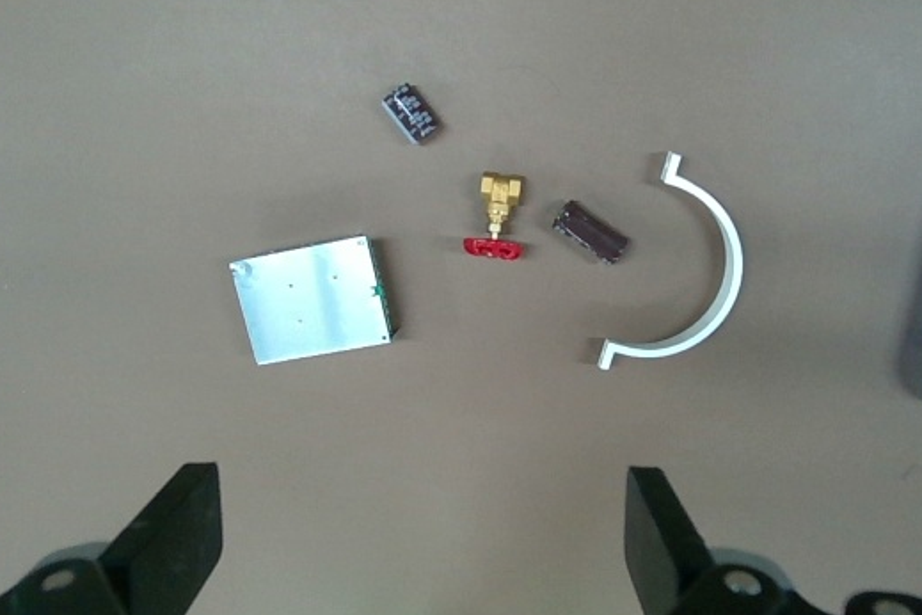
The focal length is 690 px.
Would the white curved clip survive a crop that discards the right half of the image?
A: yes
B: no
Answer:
B: no
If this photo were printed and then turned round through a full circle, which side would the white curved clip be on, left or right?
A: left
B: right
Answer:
B: right
